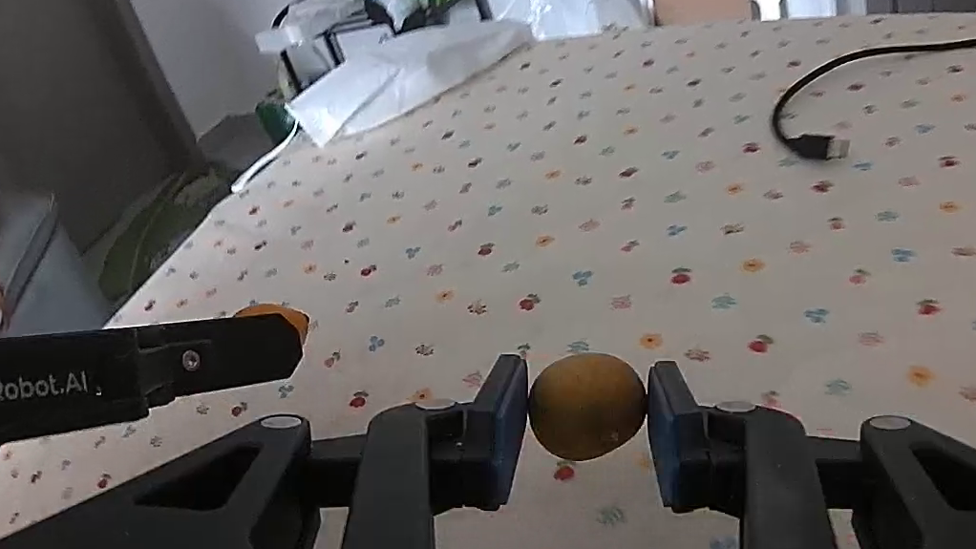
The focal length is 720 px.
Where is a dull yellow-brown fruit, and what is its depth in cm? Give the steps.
Pixel: (586, 406)
Endpoints: (588, 353), (588, 460)
Apparent span = 460 - 353 = 107 px
Physical span ≈ 2.0 cm
Distance from the camera = focal length * physical span / apparent span = 720 * 2.0 / 107 = 13.5 cm
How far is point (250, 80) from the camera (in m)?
2.420
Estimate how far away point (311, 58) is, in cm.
202.9
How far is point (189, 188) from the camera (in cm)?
234.6
